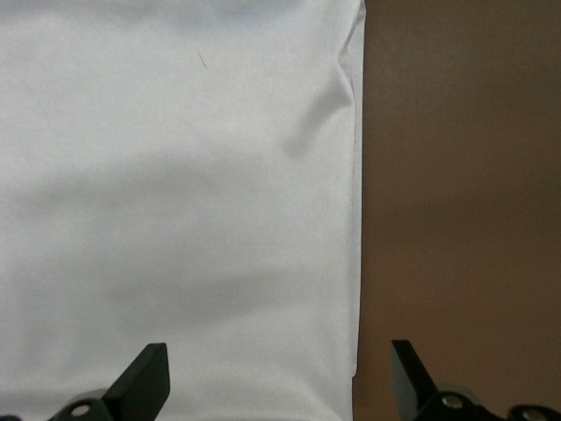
### Checking: how far is the white satin cloth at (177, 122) from my camera right now?
It's about 26.4 centimetres away.

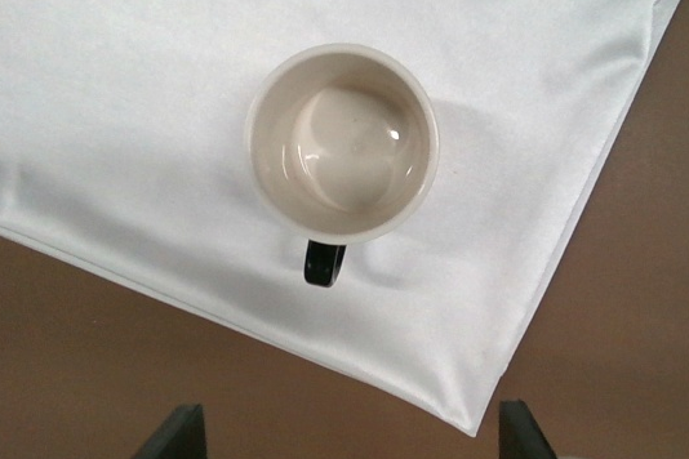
### Checking: how far is the cup from my camera right now?
It's about 32.0 centimetres away.

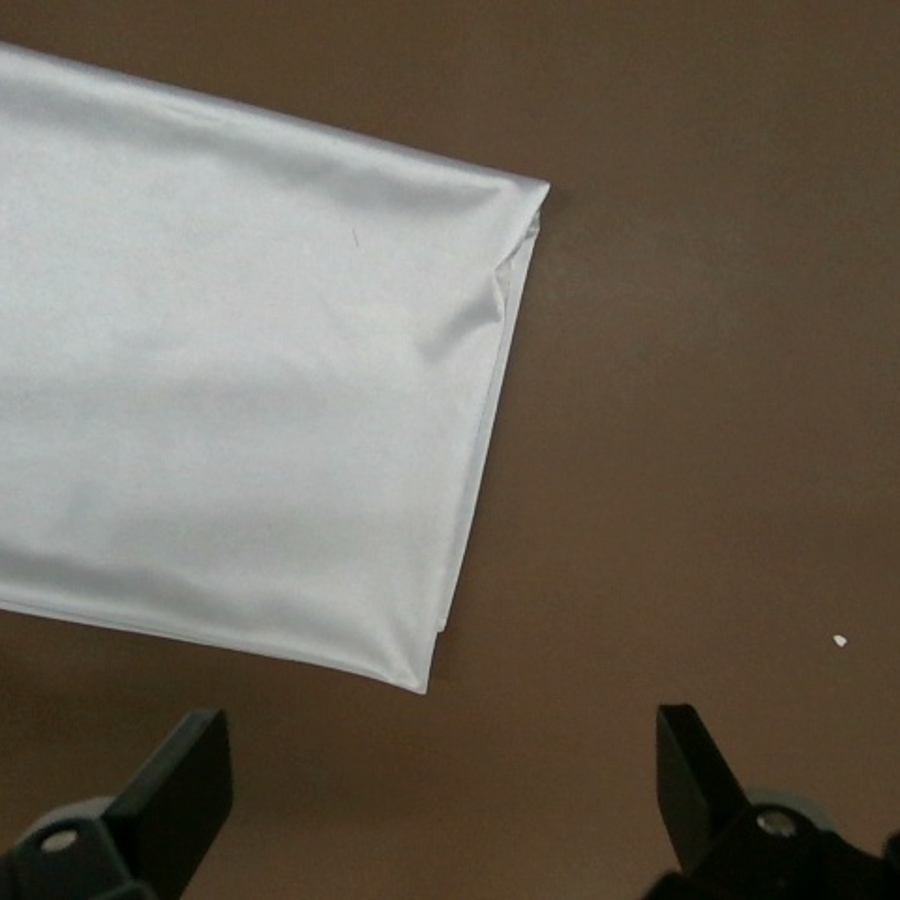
### Checking: how far is the white satin cloth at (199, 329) from my camera right now?
It's about 46.7 centimetres away.

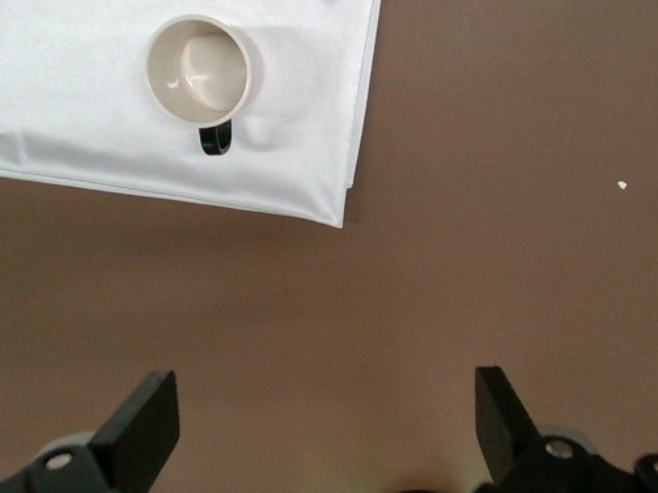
### Checking: how far is the cup from my camera right now?
It's about 51.3 centimetres away.

